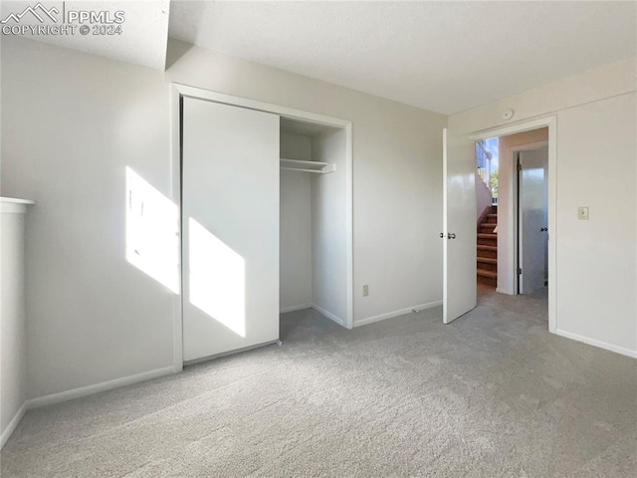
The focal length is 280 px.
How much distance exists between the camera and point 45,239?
1.66m

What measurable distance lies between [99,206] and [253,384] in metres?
1.49

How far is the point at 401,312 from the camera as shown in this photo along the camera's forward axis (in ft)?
10.5

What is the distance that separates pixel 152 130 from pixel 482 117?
3.25 metres

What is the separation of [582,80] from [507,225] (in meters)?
2.00

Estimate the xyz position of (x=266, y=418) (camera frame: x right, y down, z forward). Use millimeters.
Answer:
(-283, 973, 1542)

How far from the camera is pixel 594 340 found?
7.97ft

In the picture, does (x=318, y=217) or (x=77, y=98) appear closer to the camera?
(x=77, y=98)

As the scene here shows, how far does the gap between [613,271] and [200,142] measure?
11.2ft

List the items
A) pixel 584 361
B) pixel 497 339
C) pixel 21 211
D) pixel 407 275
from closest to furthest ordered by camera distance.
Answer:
pixel 21 211 < pixel 584 361 < pixel 497 339 < pixel 407 275

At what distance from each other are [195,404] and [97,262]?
1064mm

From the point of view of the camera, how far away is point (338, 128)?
112 inches

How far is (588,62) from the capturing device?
2.27 meters

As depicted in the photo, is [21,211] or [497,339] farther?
[497,339]

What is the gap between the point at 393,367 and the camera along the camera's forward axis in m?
2.06

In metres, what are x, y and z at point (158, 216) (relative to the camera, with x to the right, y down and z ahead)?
(-1.09, -0.15, 1.93)

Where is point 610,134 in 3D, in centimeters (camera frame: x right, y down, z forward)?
(237, -84, 231)

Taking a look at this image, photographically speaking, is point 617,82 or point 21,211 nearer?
point 21,211

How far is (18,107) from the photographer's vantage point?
1.58 m

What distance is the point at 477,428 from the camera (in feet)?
4.75

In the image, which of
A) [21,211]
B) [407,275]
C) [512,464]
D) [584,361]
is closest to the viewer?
[512,464]

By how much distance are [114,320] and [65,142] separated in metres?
1.12

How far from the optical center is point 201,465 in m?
1.25
